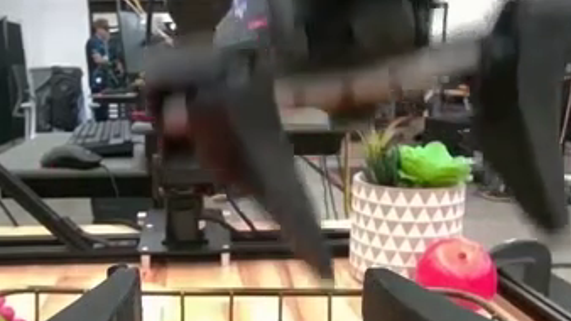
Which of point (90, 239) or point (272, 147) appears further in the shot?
point (90, 239)

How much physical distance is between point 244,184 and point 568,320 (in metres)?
0.47

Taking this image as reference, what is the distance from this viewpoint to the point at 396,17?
0.750ft

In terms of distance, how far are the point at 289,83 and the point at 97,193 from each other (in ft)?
2.80

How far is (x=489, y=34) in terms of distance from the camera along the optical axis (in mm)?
228

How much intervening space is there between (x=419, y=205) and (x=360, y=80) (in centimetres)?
41.7

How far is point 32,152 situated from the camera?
114.8 cm

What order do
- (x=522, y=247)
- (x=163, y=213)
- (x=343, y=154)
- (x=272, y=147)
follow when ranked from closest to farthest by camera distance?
(x=272, y=147) < (x=522, y=247) < (x=163, y=213) < (x=343, y=154)

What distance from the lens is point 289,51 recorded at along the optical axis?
0.22m

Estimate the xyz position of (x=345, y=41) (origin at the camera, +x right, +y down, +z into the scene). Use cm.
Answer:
(2.3, -4.7, 22.7)

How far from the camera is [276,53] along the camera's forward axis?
8.70 inches

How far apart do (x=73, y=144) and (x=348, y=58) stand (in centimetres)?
99.6

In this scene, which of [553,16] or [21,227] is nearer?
[553,16]

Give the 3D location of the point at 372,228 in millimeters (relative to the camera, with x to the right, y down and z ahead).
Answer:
(98, 80, 647)

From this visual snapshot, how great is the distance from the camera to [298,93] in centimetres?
22.8

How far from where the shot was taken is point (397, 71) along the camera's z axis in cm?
23.4

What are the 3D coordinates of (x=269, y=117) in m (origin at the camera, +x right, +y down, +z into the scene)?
(-0.006, -0.015, 0.200)

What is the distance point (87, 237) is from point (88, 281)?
93 millimetres

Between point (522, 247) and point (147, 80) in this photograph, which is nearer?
point (147, 80)

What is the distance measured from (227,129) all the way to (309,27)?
5.5 centimetres

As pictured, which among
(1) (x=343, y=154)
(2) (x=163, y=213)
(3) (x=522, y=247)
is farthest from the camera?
(1) (x=343, y=154)

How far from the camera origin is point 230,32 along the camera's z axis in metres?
0.21

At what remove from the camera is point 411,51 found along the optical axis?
233 millimetres
